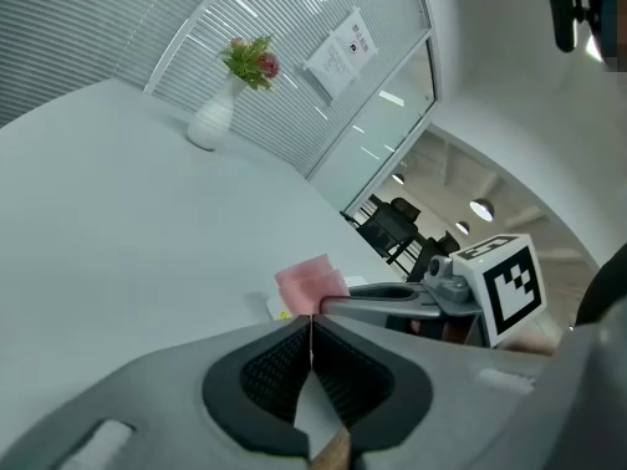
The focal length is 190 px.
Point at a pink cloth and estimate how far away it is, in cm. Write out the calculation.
Position in the image: (310, 280)
Endpoints: (283, 300), (338, 272)
Size in the image = √((338 − 283)² + (300 − 272)²) = 62 px
Actual size ≈ 6.0 cm
Depth = focal length × actual size / size in the image = 190 × 6.0 / 62 = 18.4 cm
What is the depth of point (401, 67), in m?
1.18
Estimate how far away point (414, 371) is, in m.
0.05
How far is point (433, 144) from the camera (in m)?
3.63
